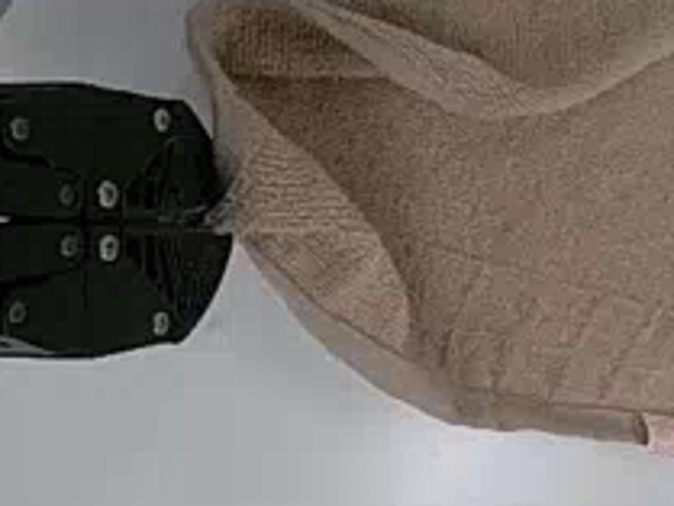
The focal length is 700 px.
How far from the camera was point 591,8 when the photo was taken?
11.06 inches

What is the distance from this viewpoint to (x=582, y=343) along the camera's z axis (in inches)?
12.89

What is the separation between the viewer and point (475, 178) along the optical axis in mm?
299

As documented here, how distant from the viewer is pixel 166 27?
278 mm

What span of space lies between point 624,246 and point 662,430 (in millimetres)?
108

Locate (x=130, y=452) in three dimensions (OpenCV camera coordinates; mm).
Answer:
(-77, 77, 292)

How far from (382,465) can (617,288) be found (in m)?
0.136

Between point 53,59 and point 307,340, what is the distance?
14.2 centimetres

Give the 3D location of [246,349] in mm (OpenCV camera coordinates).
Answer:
(-34, 38, 291)

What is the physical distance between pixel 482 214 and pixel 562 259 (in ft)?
0.149

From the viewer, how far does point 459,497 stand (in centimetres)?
33.3

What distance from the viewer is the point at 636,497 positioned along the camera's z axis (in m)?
0.360

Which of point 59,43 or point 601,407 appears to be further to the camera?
point 601,407

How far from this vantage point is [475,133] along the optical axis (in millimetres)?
295

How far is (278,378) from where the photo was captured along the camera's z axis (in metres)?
0.297

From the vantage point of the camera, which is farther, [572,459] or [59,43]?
[572,459]

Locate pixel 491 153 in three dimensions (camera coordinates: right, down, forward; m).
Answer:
(0.067, -0.044, 0.297)

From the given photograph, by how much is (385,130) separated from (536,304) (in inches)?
4.23

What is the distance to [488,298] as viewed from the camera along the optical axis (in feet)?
1.027

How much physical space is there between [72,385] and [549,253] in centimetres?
19.9
